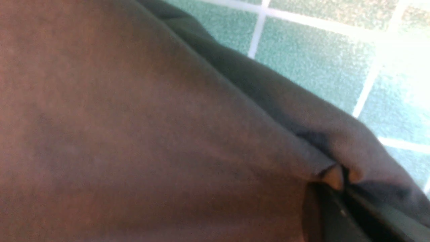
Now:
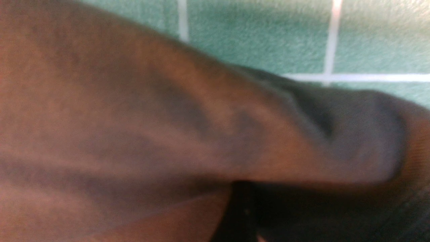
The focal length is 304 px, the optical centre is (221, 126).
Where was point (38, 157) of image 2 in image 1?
out of view
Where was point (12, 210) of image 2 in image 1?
out of view
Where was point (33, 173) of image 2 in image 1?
out of view
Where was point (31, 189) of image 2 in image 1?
out of view
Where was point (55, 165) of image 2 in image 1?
out of view
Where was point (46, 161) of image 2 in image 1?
out of view
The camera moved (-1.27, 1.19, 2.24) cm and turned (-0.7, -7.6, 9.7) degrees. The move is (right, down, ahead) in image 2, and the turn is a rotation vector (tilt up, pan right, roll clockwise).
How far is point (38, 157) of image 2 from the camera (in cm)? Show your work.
Same point in image 1: out of view, so can't triangulate
Estimated depth: about 11.0 cm
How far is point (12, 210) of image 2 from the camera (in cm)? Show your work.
Same point in image 1: out of view, so can't triangulate
Estimated depth: about 11.7 cm
